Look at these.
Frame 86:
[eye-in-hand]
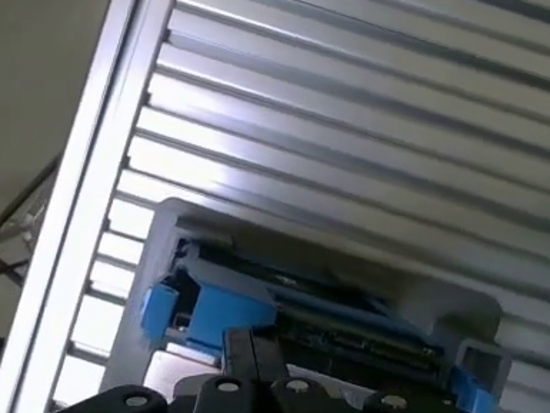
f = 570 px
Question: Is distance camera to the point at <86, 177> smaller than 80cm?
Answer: yes

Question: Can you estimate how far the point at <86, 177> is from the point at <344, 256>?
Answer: 16.5cm

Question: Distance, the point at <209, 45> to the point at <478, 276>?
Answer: 21.6cm

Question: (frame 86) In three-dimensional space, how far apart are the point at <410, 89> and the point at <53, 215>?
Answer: 23.2cm

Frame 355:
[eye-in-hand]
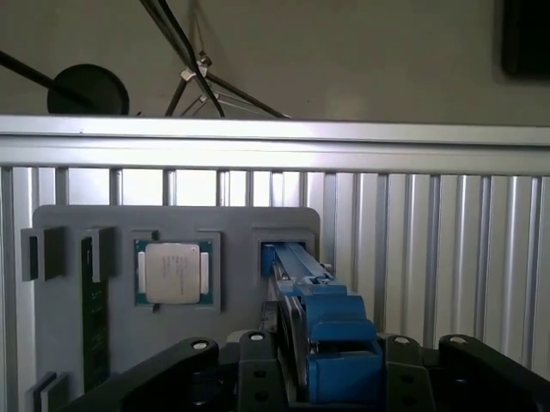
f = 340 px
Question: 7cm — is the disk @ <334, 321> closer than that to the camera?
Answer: no

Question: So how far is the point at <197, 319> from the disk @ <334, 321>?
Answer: 15.9cm

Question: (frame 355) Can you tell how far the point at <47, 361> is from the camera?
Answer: 23.5cm

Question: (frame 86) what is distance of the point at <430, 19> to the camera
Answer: 35.4cm

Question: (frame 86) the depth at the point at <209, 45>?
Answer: 34.4cm

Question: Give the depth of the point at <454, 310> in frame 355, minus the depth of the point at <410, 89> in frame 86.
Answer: -9.0cm

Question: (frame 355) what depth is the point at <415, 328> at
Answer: 26.2cm

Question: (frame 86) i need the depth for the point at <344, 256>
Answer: 35.3cm

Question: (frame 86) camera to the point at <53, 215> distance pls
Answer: 33.6cm

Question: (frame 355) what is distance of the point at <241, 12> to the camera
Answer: 108.9cm

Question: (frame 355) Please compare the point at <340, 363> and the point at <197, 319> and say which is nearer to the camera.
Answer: the point at <340, 363>

